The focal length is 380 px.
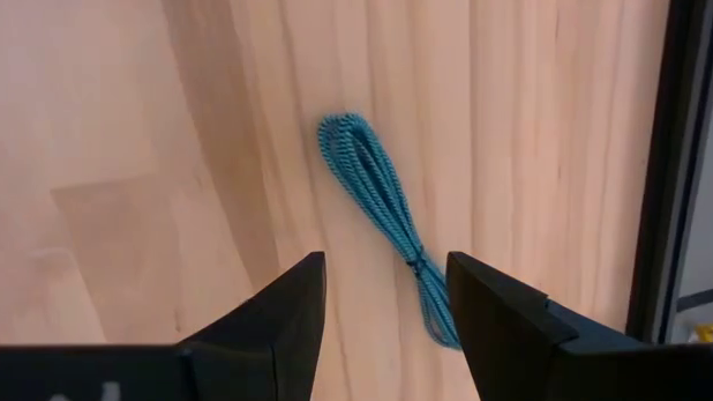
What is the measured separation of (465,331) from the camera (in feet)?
0.307

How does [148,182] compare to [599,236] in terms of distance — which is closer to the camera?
[148,182]

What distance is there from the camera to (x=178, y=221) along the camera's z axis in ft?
0.622

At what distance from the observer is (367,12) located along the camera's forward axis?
0.187m

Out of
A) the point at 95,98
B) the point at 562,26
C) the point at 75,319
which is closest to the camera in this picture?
the point at 95,98

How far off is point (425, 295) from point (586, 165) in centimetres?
14.1

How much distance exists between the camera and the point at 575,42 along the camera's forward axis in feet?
0.733

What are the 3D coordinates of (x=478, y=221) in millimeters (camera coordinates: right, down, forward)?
(78, 13, 239)

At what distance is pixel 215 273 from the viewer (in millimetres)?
202

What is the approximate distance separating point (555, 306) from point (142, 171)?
18.1 centimetres

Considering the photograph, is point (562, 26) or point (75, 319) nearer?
point (75, 319)

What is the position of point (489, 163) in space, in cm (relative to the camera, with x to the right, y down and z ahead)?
(8.2, -2.3, 23.0)

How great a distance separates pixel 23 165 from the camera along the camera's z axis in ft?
0.544

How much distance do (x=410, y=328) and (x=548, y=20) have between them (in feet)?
0.677

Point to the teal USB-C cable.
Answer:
(380,208)

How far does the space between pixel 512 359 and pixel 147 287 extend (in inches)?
7.33

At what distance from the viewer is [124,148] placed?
17.5 centimetres

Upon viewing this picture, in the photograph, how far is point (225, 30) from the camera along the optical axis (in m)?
0.173
